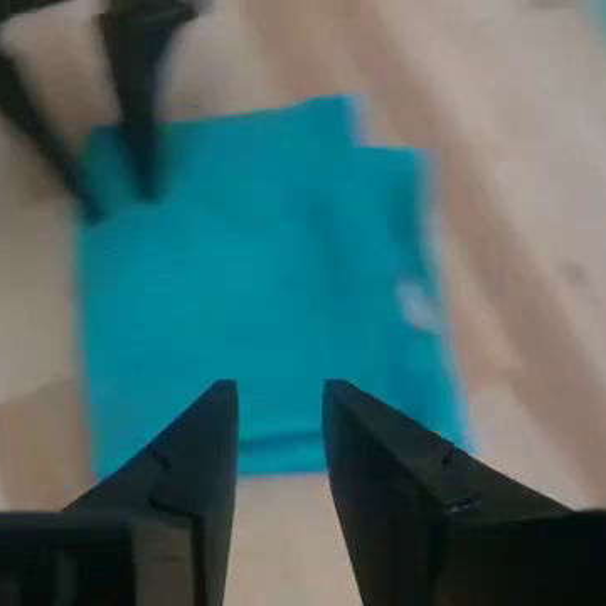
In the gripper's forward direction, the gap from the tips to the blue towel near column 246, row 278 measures 12.9 centimetres.
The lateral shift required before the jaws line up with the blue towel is 0.2 centimetres to the left.
